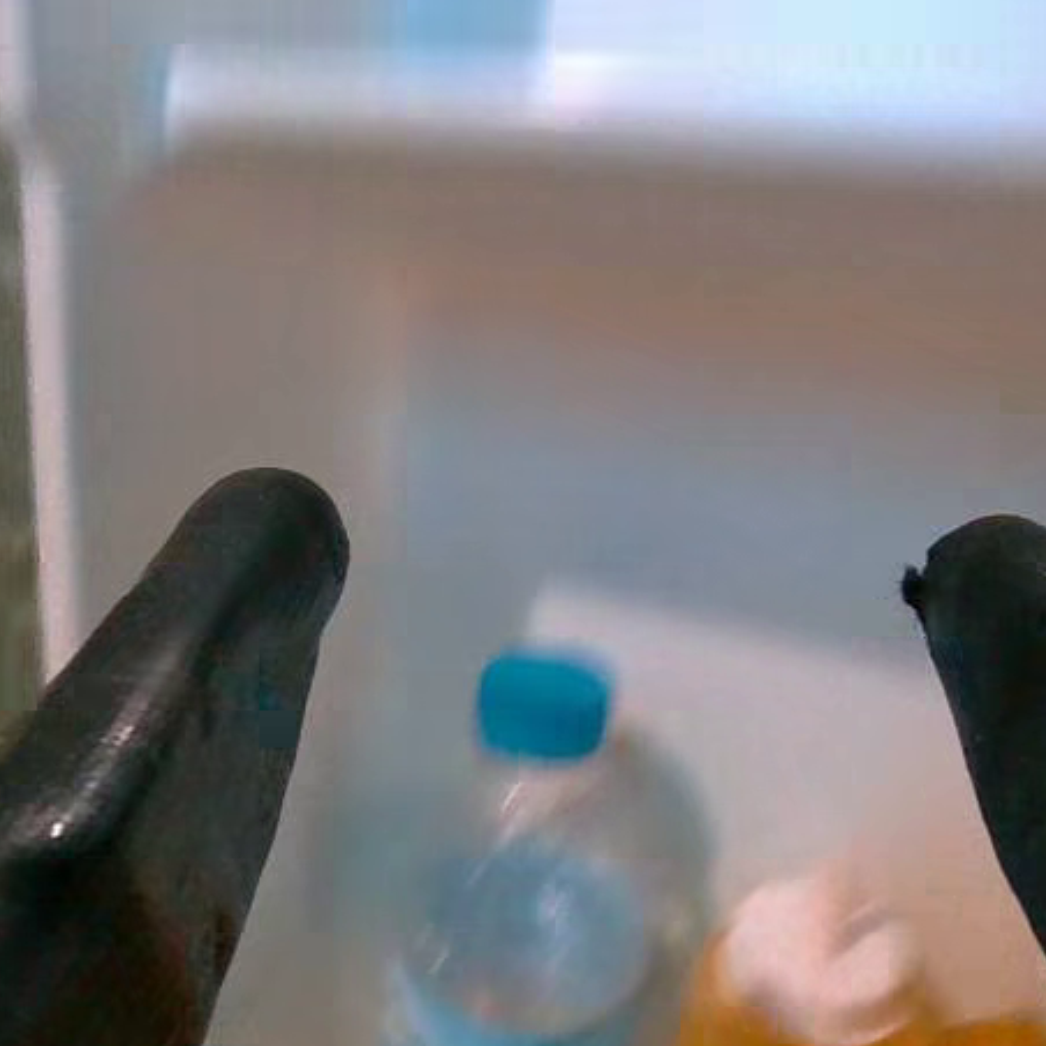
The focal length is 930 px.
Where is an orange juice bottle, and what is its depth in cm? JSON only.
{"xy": [804, 993], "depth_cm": 16.9}
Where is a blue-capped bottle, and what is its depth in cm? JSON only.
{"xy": [521, 952], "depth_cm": 18.8}
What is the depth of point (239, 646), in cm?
7.1
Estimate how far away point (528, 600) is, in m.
0.22
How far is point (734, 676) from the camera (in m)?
0.20
